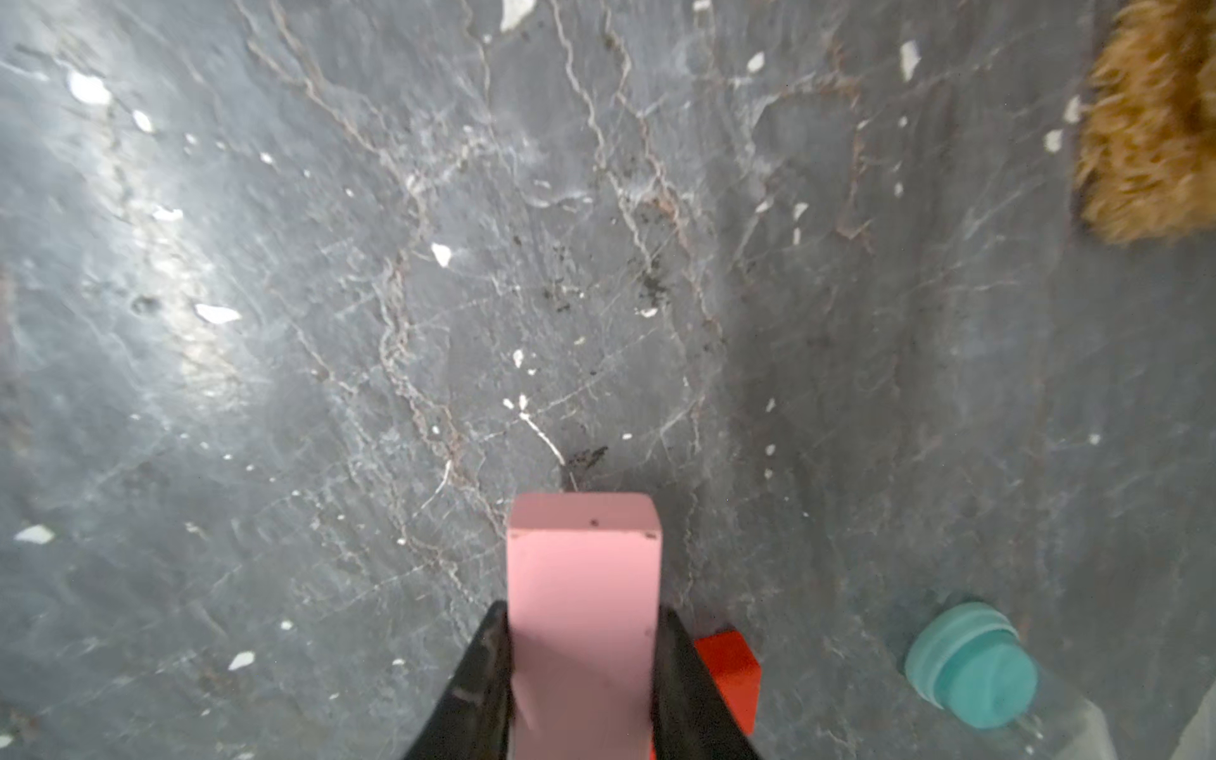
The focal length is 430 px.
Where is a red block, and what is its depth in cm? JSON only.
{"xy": [727, 672], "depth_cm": 13.3}
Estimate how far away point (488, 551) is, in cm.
11.7
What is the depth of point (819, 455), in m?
0.131
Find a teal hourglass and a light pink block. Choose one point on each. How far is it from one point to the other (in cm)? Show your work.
Teal hourglass: at (974, 672), depth ≈ 15.3 cm
Light pink block: at (583, 626), depth ≈ 7.9 cm
Difference across the image ≈ 15.1 cm
Depth difference = 15.3 - 7.9 = 7.4 cm
Distance = √(difference across the image² + depth difference²) = √(15.1² + 7.4²) = 16.8 cm
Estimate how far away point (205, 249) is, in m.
0.084
